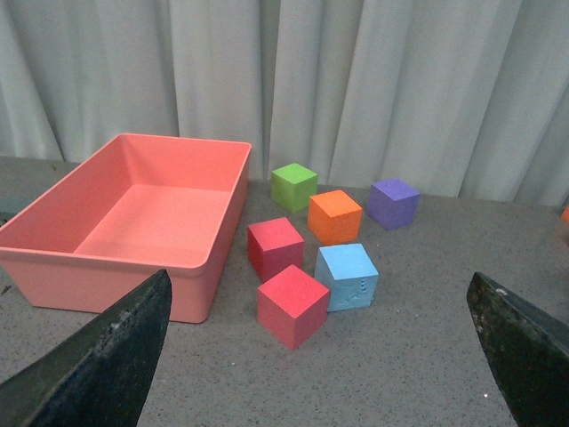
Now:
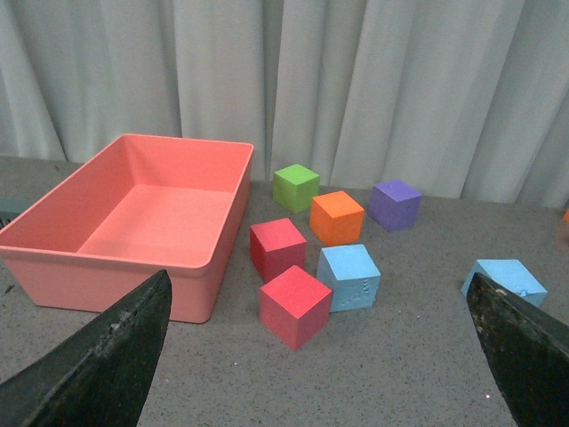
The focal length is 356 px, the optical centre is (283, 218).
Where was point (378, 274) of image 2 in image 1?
[376, 273]
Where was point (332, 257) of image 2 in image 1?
[329, 256]
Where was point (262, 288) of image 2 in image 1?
[260, 288]
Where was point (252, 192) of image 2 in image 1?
[250, 191]
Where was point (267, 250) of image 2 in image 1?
[264, 249]
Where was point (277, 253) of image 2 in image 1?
[275, 252]
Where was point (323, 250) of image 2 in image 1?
[320, 249]
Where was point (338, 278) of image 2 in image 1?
[335, 278]
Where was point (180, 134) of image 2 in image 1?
[178, 134]
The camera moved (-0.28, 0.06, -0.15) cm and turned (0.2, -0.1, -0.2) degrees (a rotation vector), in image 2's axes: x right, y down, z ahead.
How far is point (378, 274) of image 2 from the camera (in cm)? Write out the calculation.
In image 1: (376, 273)
Lens distortion: small
Without the rotation = (376, 273) rotated by (-0.2, 0.1, 0.2) degrees = (377, 275)
Disparity in x = 377 - 378 = -1 px, too small to triangulate
Estimated depth ≈ 43.2 cm
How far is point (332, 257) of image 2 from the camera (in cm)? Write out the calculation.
In image 1: (329, 256)
Lens distortion: small
Without the rotation = (329, 256) rotated by (-0.2, 0.1, 0.2) degrees = (330, 257)
Disparity in x = 330 - 332 = -2 px, too small to triangulate
Estimated depth ≈ 45.1 cm
